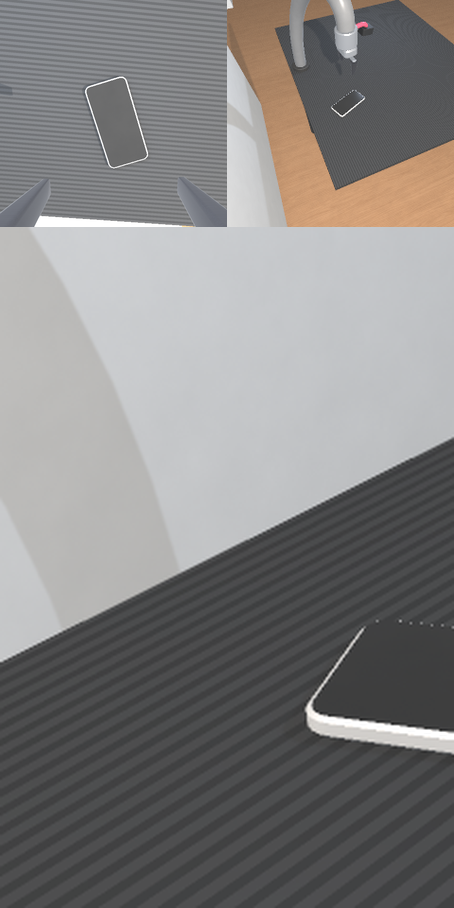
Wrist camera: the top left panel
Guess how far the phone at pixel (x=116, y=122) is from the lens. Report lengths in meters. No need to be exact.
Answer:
0.33 meters
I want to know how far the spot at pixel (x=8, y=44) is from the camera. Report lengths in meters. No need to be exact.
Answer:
0.32 meters
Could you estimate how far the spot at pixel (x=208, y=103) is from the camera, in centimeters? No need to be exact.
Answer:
33 centimeters
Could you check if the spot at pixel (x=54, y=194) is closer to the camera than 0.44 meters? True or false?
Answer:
true
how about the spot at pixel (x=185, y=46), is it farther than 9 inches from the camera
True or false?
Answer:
true
